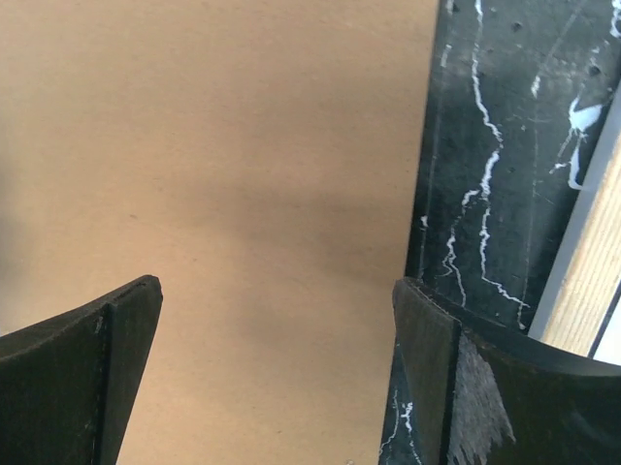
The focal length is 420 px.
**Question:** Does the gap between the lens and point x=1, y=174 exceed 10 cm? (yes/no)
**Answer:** Yes

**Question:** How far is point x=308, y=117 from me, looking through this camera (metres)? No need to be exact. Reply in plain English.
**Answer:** In camera coordinates, point x=308, y=117 has a depth of 0.18 m.

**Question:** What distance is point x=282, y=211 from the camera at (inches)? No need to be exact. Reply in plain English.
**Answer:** The camera is separated from point x=282, y=211 by 8 in.

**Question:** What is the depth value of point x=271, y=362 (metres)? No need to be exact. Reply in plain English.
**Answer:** From where the picture was taken, point x=271, y=362 is about 0.23 m away.

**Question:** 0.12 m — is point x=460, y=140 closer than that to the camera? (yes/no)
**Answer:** No

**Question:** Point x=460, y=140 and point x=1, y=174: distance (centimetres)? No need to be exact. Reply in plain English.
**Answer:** Point x=460, y=140 and point x=1, y=174 are 29 cm apart.

